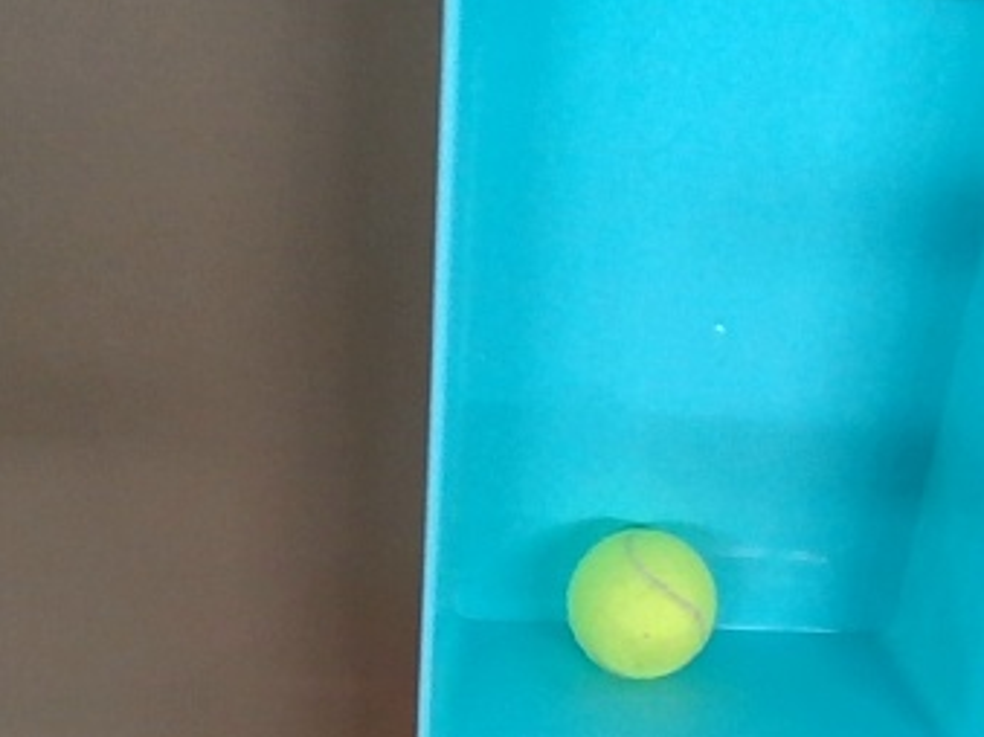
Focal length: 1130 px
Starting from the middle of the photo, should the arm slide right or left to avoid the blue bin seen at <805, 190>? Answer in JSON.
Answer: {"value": "left"}
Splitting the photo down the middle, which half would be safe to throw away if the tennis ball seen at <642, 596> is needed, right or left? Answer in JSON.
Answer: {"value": "left"}
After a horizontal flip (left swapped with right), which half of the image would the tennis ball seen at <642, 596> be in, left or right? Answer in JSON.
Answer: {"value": "left"}
